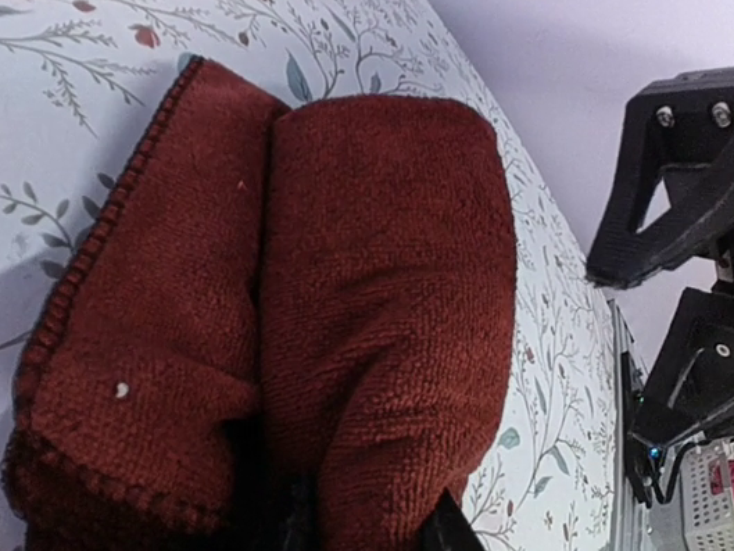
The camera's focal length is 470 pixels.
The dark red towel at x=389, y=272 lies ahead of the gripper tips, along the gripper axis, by 0.023 m.
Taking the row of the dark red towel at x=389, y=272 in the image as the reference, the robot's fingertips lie below it.
